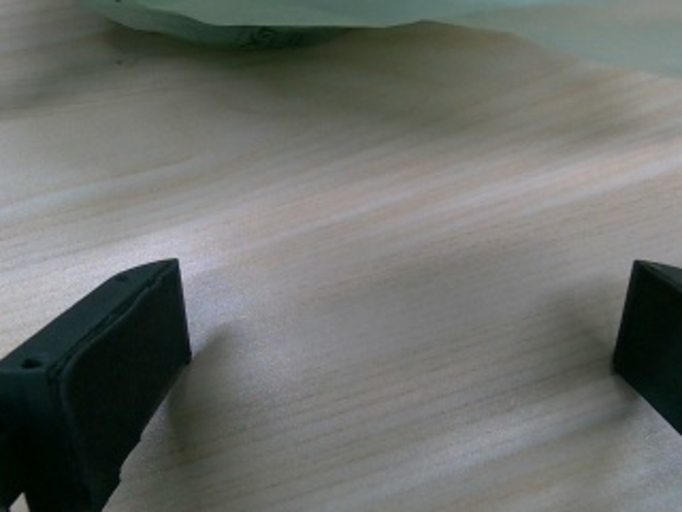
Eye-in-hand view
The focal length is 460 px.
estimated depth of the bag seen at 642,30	14.0 cm
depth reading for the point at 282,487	9.0 cm
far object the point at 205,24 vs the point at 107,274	the point at 205,24
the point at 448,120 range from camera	12.8 cm
